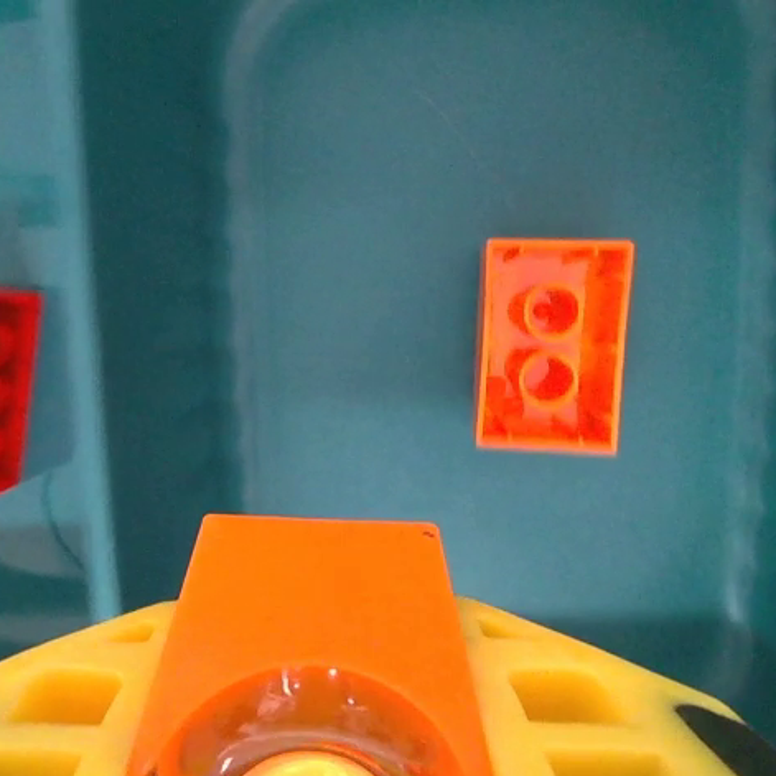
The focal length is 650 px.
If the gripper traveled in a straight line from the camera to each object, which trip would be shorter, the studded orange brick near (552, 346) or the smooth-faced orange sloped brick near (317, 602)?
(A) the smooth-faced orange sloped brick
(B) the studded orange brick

A

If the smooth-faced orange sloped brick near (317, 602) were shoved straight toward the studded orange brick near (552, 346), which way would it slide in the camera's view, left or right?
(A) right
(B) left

A

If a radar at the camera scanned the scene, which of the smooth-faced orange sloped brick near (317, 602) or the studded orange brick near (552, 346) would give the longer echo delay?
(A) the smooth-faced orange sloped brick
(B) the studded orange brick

B

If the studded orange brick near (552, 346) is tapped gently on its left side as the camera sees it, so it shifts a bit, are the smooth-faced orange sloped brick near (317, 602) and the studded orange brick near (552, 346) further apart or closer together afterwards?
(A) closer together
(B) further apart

B

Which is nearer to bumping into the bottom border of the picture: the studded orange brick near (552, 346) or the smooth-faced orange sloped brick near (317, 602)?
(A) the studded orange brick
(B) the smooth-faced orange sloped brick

B

